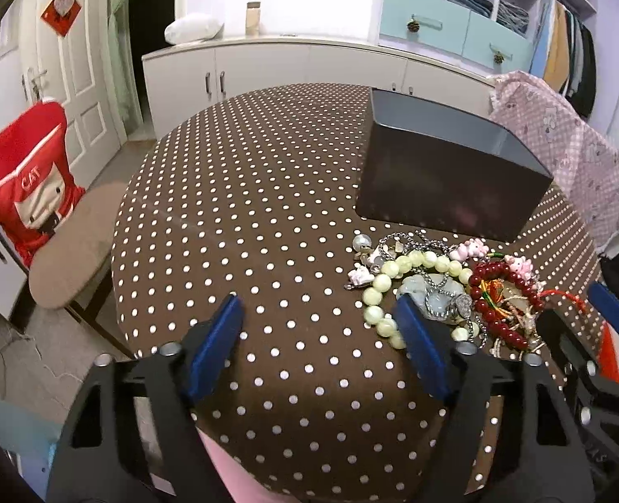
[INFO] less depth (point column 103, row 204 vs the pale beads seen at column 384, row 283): pale beads seen at column 384, row 283
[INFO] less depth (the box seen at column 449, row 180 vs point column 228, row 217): box seen at column 449, row 180
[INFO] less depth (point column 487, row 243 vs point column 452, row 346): point column 452, row 346
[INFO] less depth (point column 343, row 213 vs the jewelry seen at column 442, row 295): jewelry seen at column 442, row 295
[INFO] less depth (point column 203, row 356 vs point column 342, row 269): point column 203, row 356
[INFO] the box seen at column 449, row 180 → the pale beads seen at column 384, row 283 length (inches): 3
